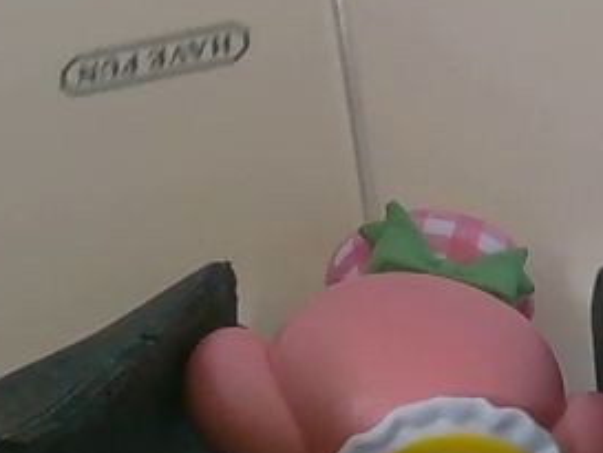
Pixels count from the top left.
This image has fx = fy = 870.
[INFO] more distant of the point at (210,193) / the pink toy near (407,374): The point at (210,193)
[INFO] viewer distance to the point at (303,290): 170 mm
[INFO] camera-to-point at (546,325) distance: 157 mm
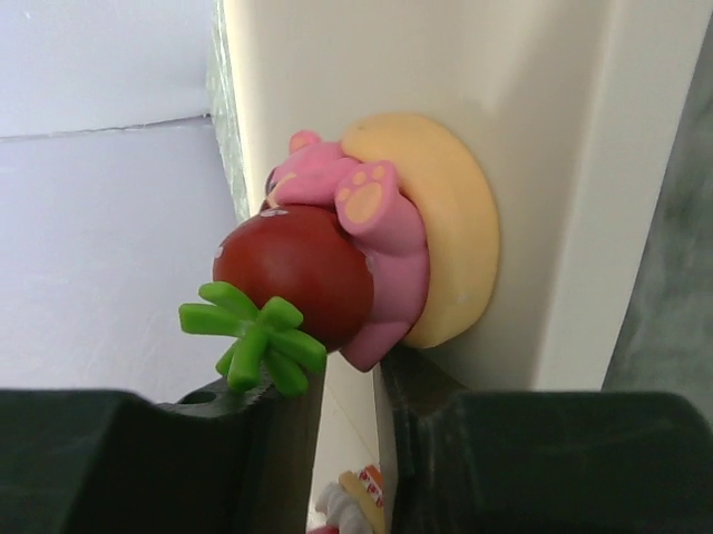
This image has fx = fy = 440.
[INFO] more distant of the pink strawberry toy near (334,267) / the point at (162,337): The point at (162,337)
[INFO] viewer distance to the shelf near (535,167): 79 mm
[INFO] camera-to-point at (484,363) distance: 105 mm
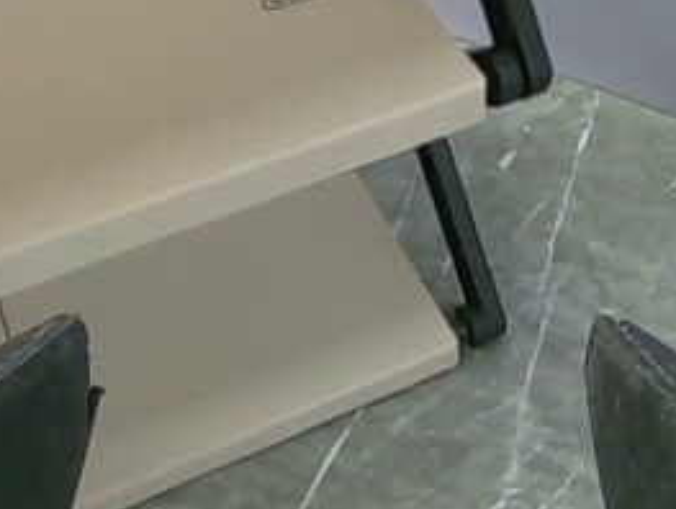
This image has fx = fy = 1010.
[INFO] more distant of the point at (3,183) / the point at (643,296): The point at (643,296)
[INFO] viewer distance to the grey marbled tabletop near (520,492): 544 mm
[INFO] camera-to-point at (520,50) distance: 412 mm
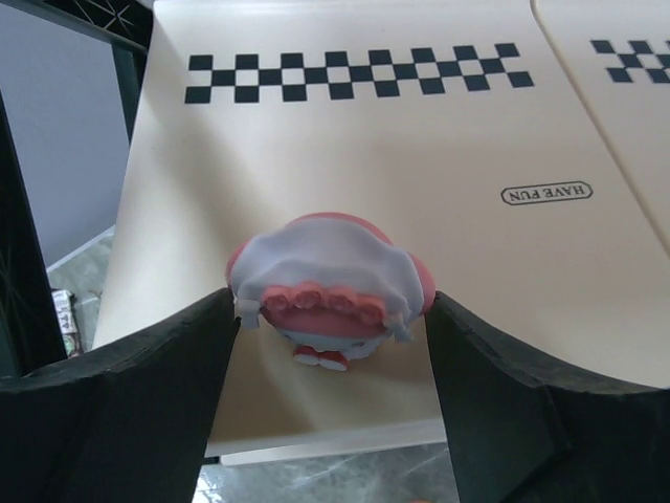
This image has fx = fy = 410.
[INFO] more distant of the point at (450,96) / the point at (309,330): The point at (450,96)
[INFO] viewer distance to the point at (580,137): 201 mm
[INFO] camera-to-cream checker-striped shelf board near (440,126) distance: 203 mm
